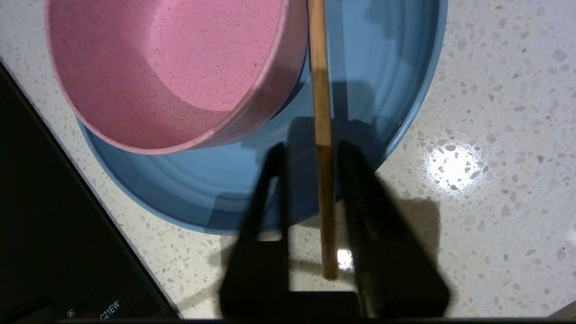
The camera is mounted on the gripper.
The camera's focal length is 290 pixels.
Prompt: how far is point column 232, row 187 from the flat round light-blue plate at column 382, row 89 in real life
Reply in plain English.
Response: Straight-line distance, the flat round light-blue plate at column 382, row 89 to point column 232, row 187: 9.5 cm.

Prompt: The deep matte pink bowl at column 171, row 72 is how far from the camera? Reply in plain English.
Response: From the viewpoint of this photo, the deep matte pink bowl at column 171, row 72 is 17.2 cm away.

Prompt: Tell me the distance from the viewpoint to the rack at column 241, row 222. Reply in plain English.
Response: The camera can't see the rack from here.

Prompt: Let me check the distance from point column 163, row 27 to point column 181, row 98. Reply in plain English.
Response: Measured in 3D, the distance from point column 163, row 27 to point column 181, row 98 is 4.6 cm.

